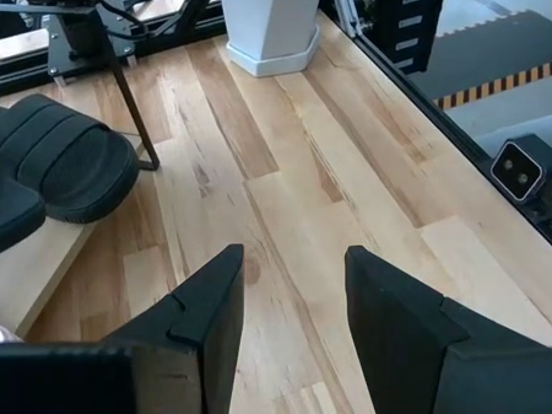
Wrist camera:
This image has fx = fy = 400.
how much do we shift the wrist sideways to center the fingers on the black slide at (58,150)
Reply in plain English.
7.5 inches left to line up with the black slide at (58,150).

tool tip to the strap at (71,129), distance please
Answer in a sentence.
The strap at (71,129) is 12.7 inches away.

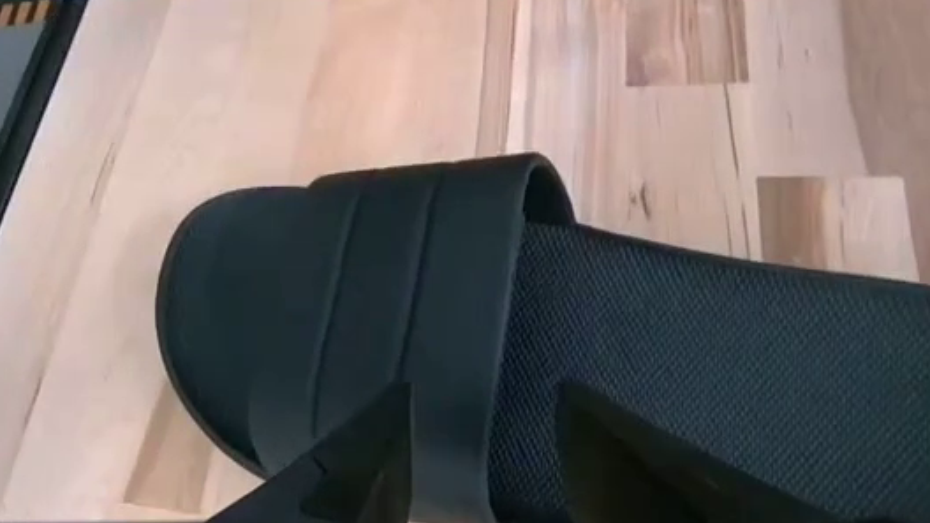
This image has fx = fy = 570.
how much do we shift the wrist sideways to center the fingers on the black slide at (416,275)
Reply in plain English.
0.6 inches left to line up with the black slide at (416,275).

